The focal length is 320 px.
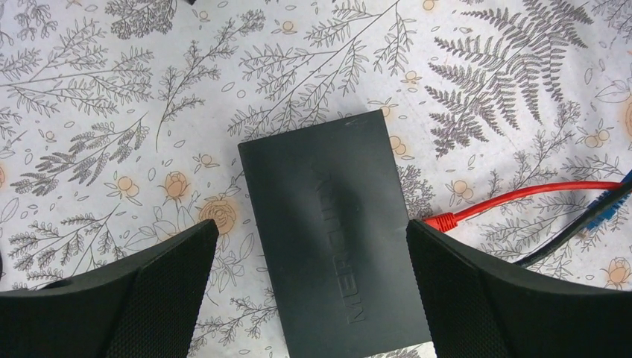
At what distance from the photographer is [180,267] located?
0.353 ft

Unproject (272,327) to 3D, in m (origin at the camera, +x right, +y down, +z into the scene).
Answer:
(-0.033, 0.108, 0.236)

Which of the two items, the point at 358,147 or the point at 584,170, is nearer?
the point at 358,147

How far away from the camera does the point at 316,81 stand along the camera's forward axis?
0.240 m

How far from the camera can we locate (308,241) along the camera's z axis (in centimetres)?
21.2

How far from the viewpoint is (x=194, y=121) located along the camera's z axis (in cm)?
23.9

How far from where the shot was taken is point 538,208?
238mm

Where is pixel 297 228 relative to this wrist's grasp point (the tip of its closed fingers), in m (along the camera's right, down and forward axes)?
(-0.011, 0.012, 0.063)

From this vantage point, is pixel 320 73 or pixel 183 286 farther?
pixel 320 73

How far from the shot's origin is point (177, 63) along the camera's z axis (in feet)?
0.787

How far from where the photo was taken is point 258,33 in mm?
240

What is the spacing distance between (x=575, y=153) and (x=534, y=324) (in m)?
0.237

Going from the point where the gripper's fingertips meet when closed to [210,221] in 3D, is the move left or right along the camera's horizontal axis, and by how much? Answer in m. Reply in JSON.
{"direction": "left", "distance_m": 0.044}

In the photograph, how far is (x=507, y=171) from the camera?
0.782 ft

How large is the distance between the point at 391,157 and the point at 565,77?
154mm

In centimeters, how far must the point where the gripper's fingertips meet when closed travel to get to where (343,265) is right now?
7.5

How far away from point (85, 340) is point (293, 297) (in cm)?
15.8

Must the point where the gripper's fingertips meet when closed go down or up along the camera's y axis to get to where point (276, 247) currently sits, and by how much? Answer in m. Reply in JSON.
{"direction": "down", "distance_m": 0.024}

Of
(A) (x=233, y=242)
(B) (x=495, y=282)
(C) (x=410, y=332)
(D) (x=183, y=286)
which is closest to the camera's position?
(B) (x=495, y=282)

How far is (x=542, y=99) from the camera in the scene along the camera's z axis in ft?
0.785

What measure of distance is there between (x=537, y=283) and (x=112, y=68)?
0.286 meters

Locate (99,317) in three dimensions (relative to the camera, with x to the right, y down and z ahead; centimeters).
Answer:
(-4.7, 2.9, 6.8)

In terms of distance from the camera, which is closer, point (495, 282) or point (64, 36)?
point (495, 282)

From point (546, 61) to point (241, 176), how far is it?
0.246 metres

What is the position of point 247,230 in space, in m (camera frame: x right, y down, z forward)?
(-0.052, 0.036, 0.238)

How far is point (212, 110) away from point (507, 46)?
22.8 centimetres

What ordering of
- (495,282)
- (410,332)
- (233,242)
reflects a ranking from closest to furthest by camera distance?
(495,282) → (410,332) → (233,242)
